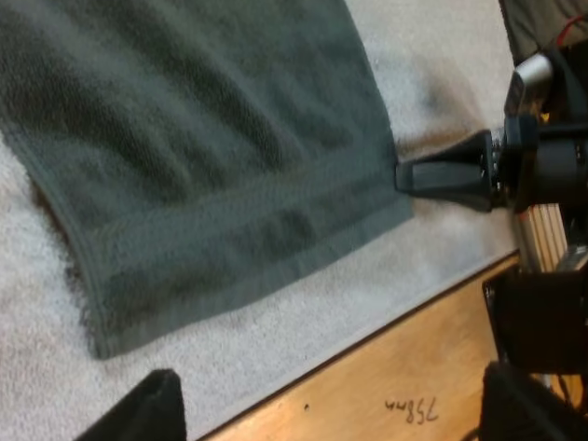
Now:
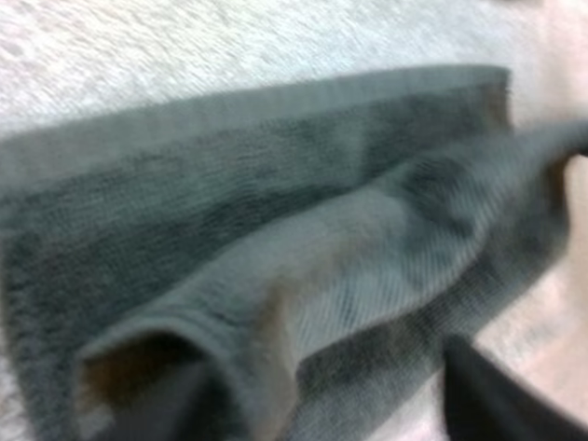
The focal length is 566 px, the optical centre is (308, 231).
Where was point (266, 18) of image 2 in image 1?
out of view
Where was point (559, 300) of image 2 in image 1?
[414, 87]
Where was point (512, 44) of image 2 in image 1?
out of view
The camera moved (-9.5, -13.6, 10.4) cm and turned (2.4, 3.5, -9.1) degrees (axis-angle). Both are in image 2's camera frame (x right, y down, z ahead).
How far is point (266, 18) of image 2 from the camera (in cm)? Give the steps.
Same point in image 1: out of view, so can't triangulate
Depth: about 18.4 cm
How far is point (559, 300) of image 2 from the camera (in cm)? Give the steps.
Same point in image 1: (414, 87)
Lens distortion: small
Without the rotation = (414, 87) rotated by (-2.4, -3.5, 9.1) degrees = (397, 129)
Shift in y = 129 - 300 = -171 px
Pixels from centre = 129 - 231 = -102 px
Depth = (focal length * move down - pixels from centre * move ahead) / shift = (566 * (-13.6) - (-102) * 10.4) / (-171) = (-7697.6 - (-1060.8)) / (-171) = -6636.8 / (-171) = 38.8 cm
